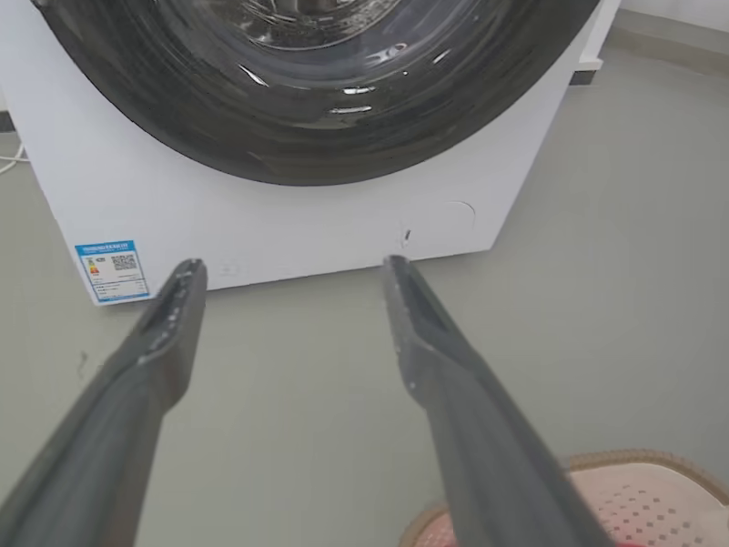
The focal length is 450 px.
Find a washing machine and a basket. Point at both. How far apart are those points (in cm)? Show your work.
Washing machine: at (285, 86), depth ≈ 43.5 cm
Basket: at (665, 509), depth ≈ 37.4 cm
Gap in the image plane ≈ 51.5 cm
Depth gap = 43.5 − 37.4 = 6.1 cm
Distance = √(gap in the image plane² + depth gap²) = √(51.5² + 6.1²) = 51.9 cm
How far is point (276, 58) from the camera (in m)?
0.437
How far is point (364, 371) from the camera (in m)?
0.590
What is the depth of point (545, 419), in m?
0.545
